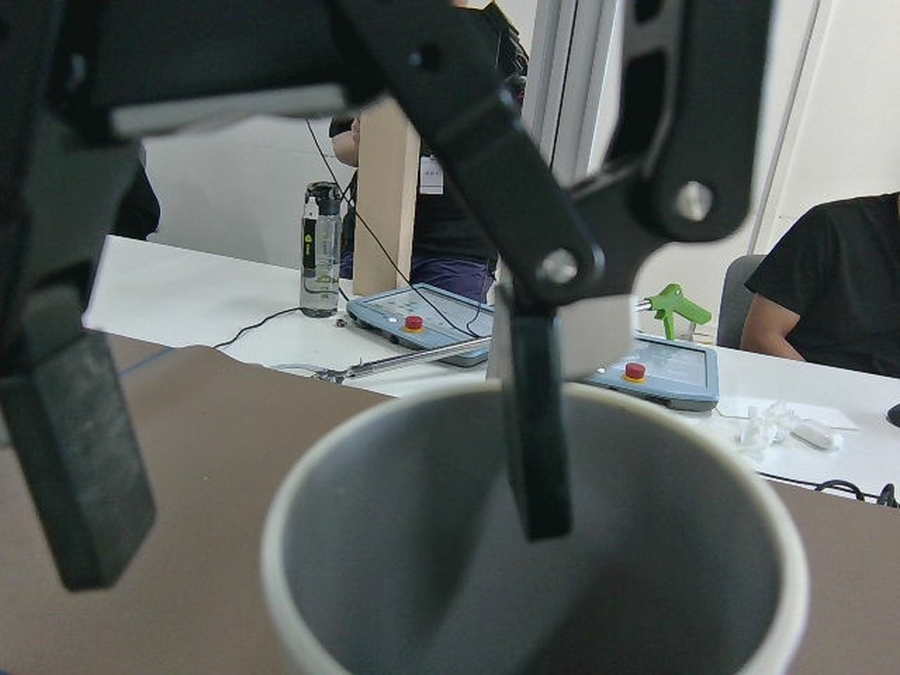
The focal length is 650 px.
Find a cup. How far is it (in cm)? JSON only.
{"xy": [401, 566], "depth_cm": 13.9}
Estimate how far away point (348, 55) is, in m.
0.09
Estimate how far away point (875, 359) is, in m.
1.32
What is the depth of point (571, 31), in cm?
50.0
